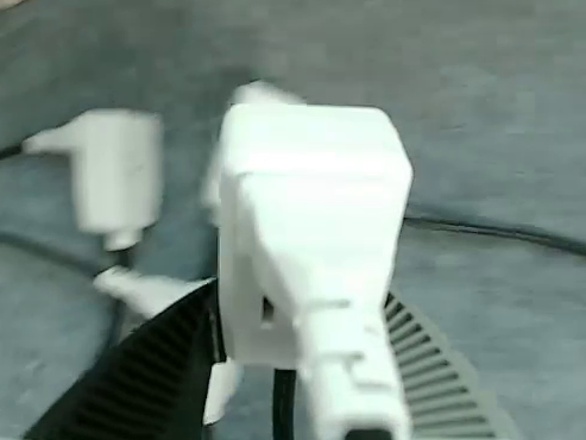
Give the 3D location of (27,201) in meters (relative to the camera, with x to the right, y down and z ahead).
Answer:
(-0.123, -0.009, 0.245)

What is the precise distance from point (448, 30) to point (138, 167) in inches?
5.15

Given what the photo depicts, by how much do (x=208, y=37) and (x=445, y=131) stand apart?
104 millimetres

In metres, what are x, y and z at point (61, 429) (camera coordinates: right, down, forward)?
(-0.035, 0.032, 0.081)

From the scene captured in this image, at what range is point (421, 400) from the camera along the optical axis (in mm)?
87

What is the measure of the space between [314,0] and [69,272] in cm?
15.9

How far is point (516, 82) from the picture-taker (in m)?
0.201

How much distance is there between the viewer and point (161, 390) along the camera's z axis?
94 millimetres

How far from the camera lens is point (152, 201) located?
0.226 m

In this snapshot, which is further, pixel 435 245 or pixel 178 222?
pixel 178 222

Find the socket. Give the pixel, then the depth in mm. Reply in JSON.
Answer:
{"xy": [310, 206], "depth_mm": 92}

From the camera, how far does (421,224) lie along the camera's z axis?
0.209 m

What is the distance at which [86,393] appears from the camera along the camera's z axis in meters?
0.088

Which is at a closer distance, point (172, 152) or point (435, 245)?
point (435, 245)

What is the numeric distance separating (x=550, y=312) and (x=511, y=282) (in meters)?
0.017

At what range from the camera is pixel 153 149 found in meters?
0.224

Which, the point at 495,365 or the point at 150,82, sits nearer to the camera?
the point at 495,365

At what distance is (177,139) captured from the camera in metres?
0.228

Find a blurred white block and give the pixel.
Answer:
[303, 231]
